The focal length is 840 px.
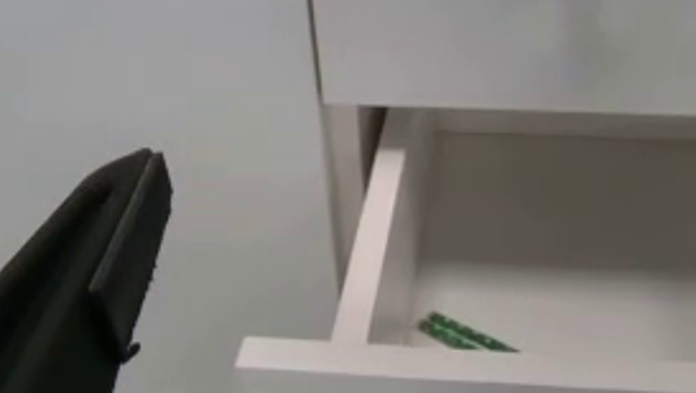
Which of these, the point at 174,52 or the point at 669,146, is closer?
the point at 174,52

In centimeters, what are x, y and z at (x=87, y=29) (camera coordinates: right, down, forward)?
(-14.8, -9.4, 49.9)

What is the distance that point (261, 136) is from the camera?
20.56 inches

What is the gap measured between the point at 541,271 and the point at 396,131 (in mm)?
173

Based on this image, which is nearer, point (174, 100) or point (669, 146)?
point (174, 100)

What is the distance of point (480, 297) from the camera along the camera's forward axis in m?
0.60

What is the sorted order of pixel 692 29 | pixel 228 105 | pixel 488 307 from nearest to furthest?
pixel 692 29, pixel 228 105, pixel 488 307

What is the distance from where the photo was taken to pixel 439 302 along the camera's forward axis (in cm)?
60.2

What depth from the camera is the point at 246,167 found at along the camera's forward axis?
0.54m

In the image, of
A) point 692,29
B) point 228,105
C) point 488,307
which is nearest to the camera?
point 692,29

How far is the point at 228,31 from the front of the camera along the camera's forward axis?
48.6 centimetres

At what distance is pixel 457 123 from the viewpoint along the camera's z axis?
2.384 ft

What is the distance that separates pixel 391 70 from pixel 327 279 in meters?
0.17

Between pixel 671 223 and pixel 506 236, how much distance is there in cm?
13.3

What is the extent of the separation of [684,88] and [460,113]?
269mm

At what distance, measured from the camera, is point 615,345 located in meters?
0.57

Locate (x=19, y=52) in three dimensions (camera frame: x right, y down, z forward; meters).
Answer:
(-0.192, -0.083, 0.515)

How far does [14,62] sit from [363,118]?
21.0 centimetres

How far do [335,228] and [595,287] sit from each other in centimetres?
20.0

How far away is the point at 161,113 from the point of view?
1.718 feet

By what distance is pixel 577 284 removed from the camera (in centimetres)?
60.4

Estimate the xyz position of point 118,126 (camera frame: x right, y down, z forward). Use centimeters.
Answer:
(-14.1, -4.2, 53.5)
